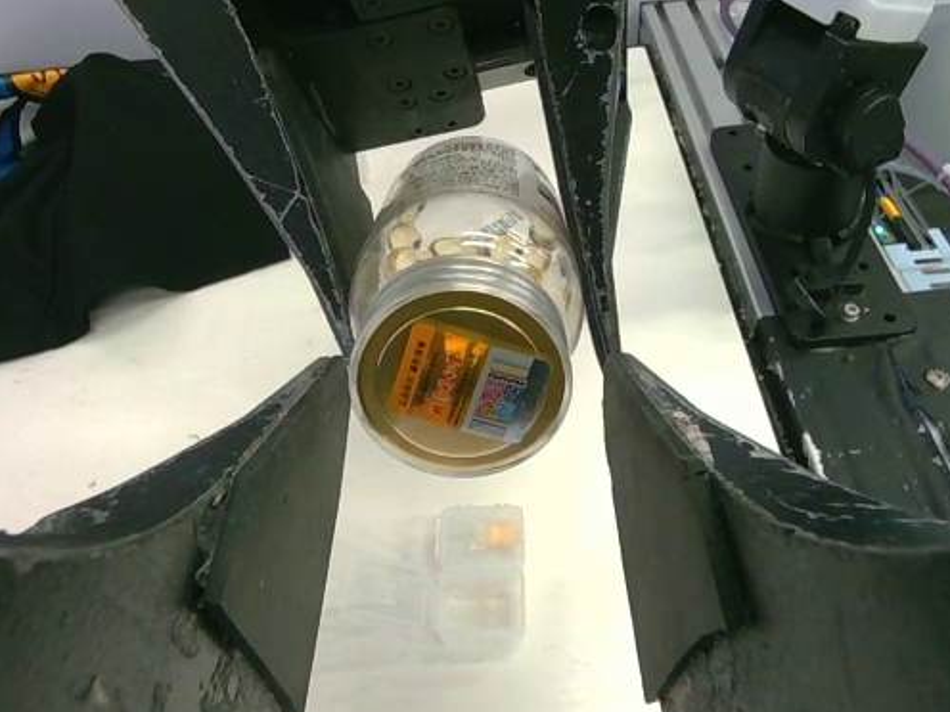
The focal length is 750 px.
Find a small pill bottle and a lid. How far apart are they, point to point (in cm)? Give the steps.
Small pill bottle: pixel (466, 303), depth ≈ 12.5 cm
Lid: pixel (462, 364), depth ≈ 12.9 cm
Difference across the image ≈ 1.1 cm
Depth difference = 12.9 - 12.5 = 0.4 cm
Straight-line distance = √(difference across the image² + depth difference²) = √(1.1² + 0.4²) = 1.2 cm
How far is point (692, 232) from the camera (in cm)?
48.6
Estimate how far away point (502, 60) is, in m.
0.193
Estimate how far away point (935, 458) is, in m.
0.357
